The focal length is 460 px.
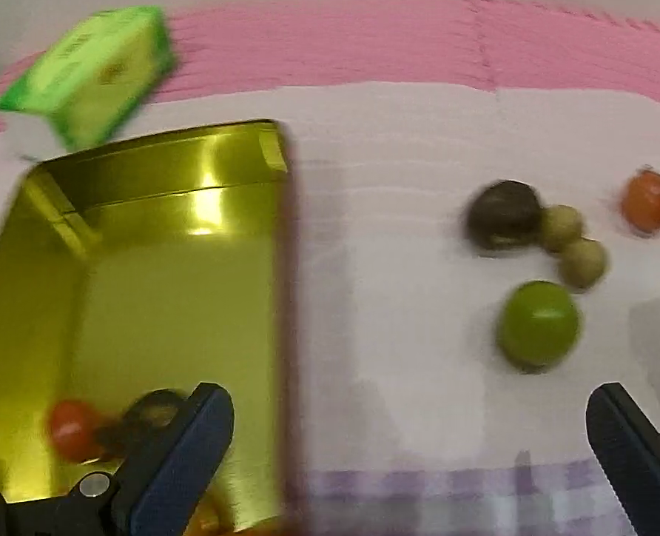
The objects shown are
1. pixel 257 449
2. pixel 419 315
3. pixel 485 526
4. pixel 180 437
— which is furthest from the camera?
pixel 419 315

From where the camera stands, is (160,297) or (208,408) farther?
(160,297)

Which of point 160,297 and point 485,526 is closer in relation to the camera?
point 485,526

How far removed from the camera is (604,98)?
26.8cm

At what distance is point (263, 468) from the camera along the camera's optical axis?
181 millimetres

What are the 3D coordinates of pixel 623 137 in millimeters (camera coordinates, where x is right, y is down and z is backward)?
(195, -90, -253)

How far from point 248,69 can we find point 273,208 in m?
0.152

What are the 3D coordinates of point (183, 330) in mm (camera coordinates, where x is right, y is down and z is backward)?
(-74, 31, -220)

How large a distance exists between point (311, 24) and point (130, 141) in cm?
20.9

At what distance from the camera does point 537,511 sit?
155 millimetres

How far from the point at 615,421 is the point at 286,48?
352 mm

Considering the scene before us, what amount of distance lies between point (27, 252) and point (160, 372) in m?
0.122

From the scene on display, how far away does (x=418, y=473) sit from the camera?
0.173m

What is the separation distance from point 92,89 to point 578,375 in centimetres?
34.7

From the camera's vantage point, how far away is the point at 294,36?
1.147 feet

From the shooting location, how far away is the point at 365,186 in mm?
256

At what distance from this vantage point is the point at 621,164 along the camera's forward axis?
242 millimetres

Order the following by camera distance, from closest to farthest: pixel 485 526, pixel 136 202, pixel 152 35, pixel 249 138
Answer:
pixel 485 526 < pixel 249 138 < pixel 136 202 < pixel 152 35

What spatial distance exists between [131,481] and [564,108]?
1.040 feet

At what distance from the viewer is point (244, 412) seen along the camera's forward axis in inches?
7.68

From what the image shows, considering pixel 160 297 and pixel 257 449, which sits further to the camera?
pixel 160 297

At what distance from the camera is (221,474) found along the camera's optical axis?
18.2 cm

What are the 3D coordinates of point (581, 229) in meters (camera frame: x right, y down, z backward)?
(0.126, -0.020, -0.204)
